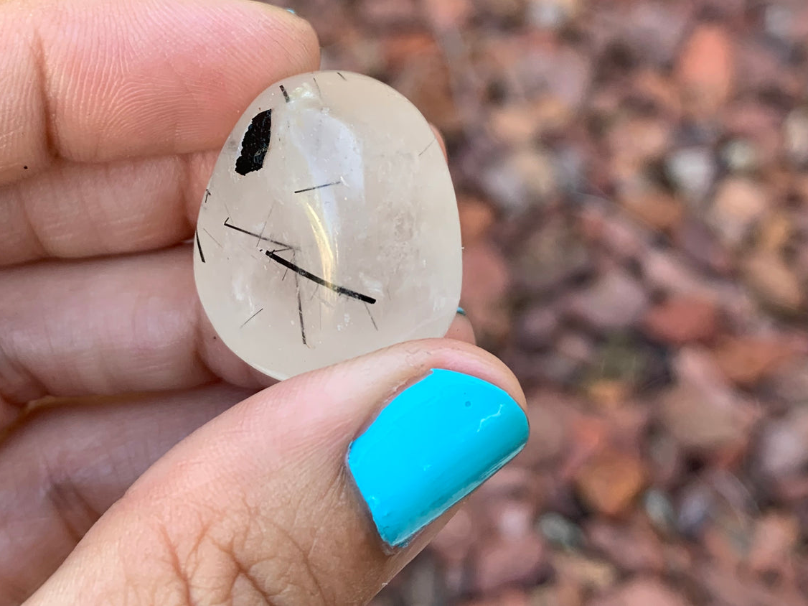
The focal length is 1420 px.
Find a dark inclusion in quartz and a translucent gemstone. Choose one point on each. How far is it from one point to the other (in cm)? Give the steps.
Dark inclusion in quartz: pixel (255, 144), depth ≈ 13.8 cm
Translucent gemstone: pixel (328, 226), depth ≈ 13.4 cm
Offset in the image plane ≈ 1.1 cm
Depth offset = 13.8 − 13.4 = 0.4 cm
Distance = √(offset in the image plane² + depth offset²) = √(1.1² + 0.4²) = 1.2 cm
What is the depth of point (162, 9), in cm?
15.1
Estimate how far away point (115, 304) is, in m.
0.16
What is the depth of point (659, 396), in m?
0.19
